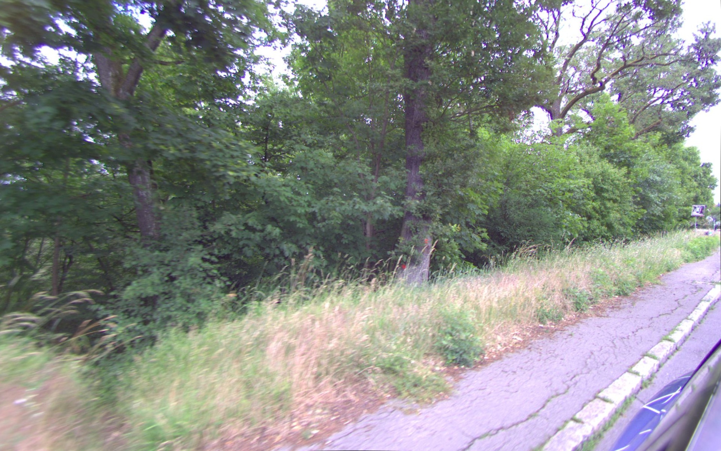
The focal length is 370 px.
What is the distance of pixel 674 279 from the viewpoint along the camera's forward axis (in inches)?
385

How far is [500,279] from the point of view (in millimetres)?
7059

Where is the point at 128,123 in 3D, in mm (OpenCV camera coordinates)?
(-2710, -1119, 4447)

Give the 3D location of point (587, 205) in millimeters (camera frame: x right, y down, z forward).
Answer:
(9036, -611, 14497)

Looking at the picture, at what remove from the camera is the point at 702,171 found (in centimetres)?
3397

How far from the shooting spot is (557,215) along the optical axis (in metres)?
13.3

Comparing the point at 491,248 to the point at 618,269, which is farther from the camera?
the point at 491,248

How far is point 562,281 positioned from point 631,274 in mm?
3052

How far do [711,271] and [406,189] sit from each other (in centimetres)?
981

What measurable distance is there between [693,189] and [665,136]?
15.5 ft

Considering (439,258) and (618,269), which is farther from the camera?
(439,258)

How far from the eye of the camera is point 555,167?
1561 cm

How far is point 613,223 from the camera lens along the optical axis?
17.2 metres

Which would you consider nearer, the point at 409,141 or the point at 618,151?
the point at 409,141

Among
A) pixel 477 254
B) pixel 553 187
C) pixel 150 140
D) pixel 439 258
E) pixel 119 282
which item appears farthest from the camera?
pixel 553 187

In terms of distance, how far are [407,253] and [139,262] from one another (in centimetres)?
557

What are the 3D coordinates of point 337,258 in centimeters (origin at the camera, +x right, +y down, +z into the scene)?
(-44, 89, 915)

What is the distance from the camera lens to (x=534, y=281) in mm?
6398

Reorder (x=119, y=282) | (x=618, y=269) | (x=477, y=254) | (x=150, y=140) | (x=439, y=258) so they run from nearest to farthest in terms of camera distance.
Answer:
(x=150, y=140)
(x=119, y=282)
(x=618, y=269)
(x=439, y=258)
(x=477, y=254)

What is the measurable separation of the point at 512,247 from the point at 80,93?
1183 centimetres

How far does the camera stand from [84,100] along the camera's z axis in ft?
12.7

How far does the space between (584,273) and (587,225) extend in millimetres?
9304

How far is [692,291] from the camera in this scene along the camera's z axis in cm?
780
